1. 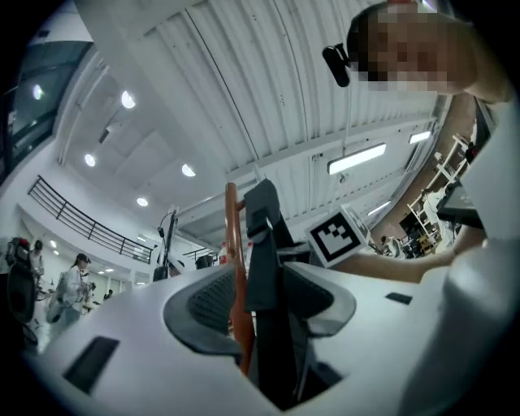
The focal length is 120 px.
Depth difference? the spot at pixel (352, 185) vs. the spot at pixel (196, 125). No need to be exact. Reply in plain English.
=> by 147 centimeters
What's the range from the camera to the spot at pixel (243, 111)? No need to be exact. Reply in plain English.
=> 107 centimeters from the camera.
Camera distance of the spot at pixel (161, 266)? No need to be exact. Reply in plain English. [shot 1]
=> I'd estimate 43 centimeters.
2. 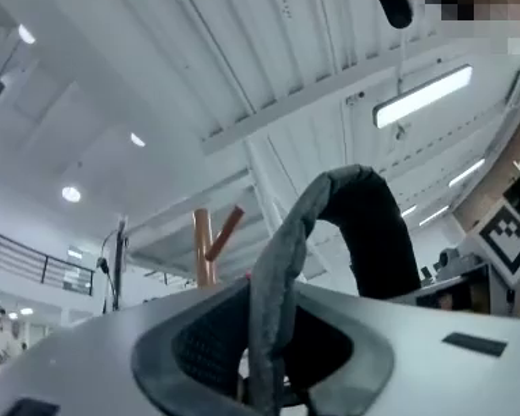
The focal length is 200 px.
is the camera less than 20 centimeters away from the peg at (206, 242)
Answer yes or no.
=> No.
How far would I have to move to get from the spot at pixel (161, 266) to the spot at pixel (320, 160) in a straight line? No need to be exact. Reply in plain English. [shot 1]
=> Best guess: 219 centimeters.
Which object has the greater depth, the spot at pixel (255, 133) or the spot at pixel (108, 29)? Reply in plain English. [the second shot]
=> I'd go with the spot at pixel (255, 133).
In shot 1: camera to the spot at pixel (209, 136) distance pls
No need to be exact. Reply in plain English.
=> Its depth is about 118 centimeters.
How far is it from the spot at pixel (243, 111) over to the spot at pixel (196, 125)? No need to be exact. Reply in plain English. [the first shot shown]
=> About 50 centimeters.
